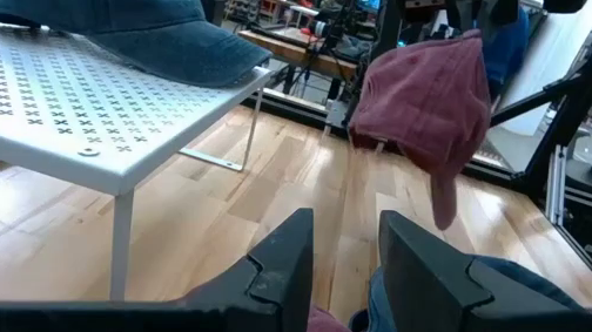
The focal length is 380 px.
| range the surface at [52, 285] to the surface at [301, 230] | 0.27 meters |
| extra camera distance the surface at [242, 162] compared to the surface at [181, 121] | 0.29 meters |
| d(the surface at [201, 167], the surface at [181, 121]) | 0.25 meters |
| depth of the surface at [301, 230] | 0.09 meters |
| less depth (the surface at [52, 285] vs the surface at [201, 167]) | The surface at [52, 285] |
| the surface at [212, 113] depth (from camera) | 0.28 meters |
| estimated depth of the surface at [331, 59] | 1.80 meters |
